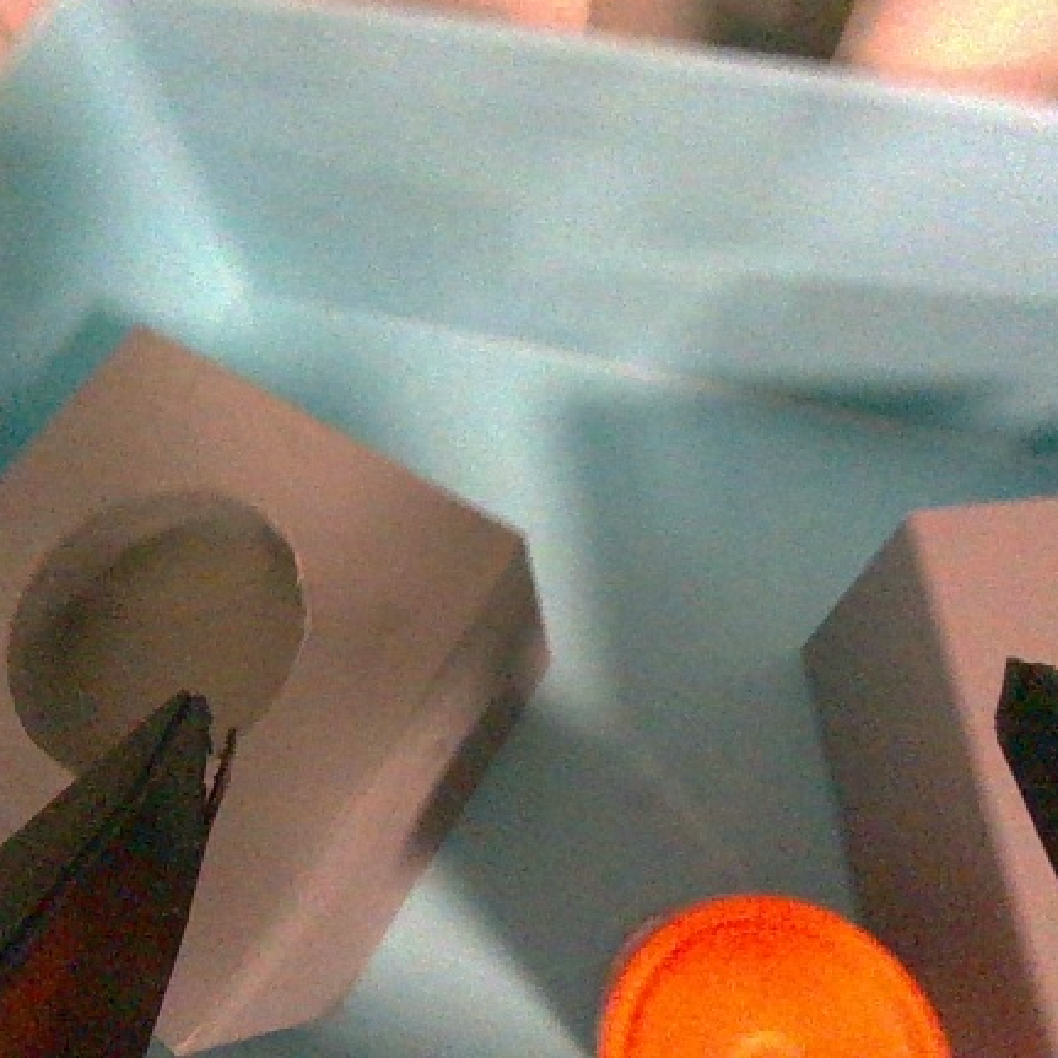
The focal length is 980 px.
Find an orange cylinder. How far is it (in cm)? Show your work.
Position in the image: (772, 990)
Edges: (614, 976), (911, 976)
Size in the image = 911 - 614 = 297 px
Real size ≈ 4.3 cm
Depth = focal length · real size / size in the image = 980 · 4.3 / 297 = 14.2 cm
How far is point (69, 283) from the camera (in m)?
0.237
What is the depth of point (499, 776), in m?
0.238
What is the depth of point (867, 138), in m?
0.188
